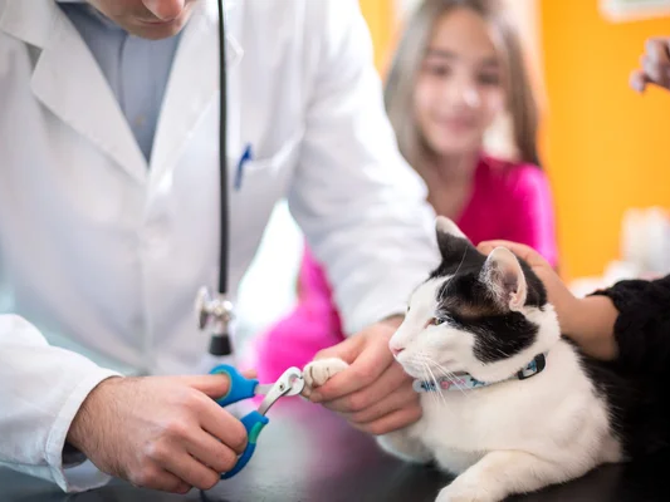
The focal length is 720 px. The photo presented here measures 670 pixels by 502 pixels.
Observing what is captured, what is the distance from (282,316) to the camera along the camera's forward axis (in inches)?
69.1

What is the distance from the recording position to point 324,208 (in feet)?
3.36

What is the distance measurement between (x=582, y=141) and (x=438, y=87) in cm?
132

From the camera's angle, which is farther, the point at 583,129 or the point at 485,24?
the point at 583,129

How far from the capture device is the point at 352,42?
3.36 ft

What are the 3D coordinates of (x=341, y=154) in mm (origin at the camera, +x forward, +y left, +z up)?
(1006, -9, 134)

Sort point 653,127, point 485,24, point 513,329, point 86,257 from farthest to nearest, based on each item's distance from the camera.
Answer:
point 653,127 → point 485,24 → point 86,257 → point 513,329

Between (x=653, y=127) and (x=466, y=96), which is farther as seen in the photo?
(x=653, y=127)

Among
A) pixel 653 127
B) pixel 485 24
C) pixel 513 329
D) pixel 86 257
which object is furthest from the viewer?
pixel 653 127

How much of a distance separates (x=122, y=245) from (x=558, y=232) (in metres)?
2.28

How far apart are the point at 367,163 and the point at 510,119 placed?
35.4 inches

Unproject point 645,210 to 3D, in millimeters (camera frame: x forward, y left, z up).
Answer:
(2603, -1130, 149)

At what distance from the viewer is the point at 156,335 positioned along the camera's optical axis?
36.2 inches

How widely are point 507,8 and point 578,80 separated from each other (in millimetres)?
1141

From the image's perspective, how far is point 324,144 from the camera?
3.31 feet

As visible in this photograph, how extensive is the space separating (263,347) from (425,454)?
99 cm

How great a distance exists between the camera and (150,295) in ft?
2.91

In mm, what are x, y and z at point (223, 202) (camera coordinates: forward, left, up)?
(821, 127, 55)

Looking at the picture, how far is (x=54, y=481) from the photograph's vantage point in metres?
0.65

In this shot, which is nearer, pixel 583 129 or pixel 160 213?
pixel 160 213

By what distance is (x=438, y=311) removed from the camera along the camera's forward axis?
627 millimetres

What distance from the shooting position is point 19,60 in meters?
0.79

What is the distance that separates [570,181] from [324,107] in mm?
2040
